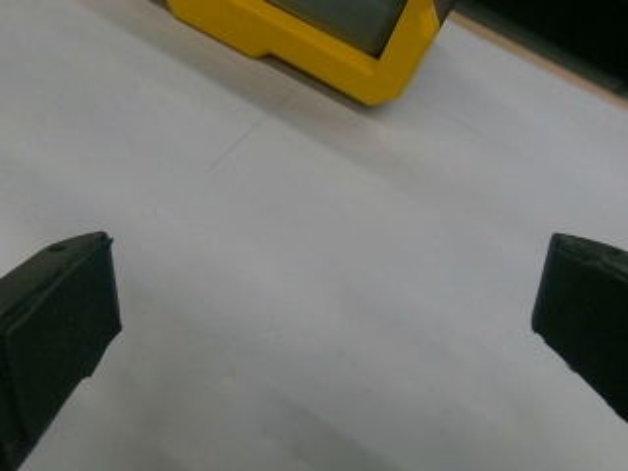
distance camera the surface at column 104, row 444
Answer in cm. 9.9 centimeters
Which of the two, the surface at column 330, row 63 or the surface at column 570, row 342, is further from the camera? the surface at column 330, row 63
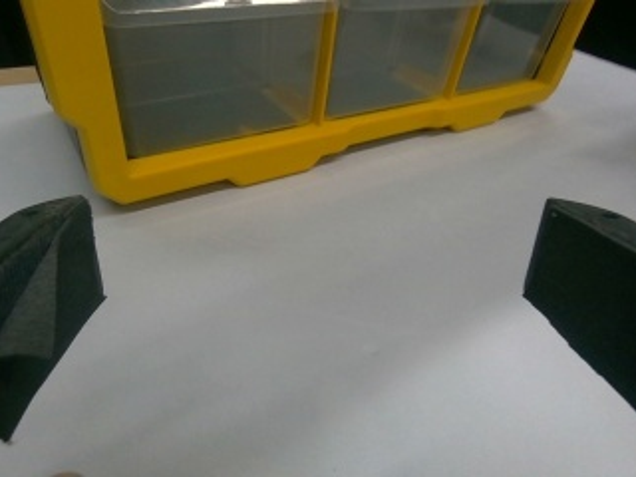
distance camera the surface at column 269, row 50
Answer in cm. 22.3 centimeters
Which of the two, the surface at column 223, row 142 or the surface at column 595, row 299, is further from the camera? the surface at column 223, row 142
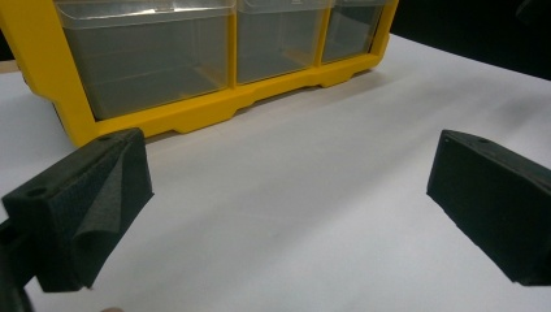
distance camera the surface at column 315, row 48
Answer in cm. 32.2 centimeters
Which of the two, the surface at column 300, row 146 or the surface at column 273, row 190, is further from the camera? the surface at column 300, row 146
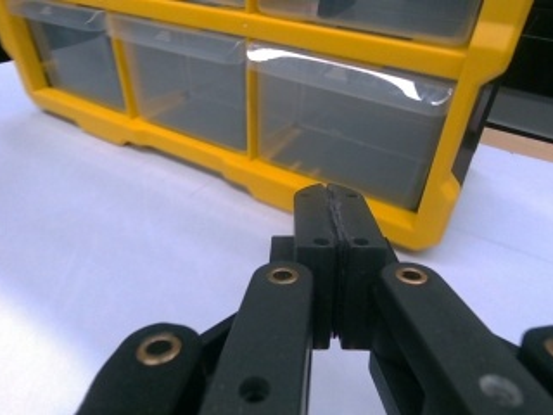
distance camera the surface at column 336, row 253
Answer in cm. 8.4 centimeters
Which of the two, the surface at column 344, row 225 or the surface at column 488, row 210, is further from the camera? the surface at column 488, row 210
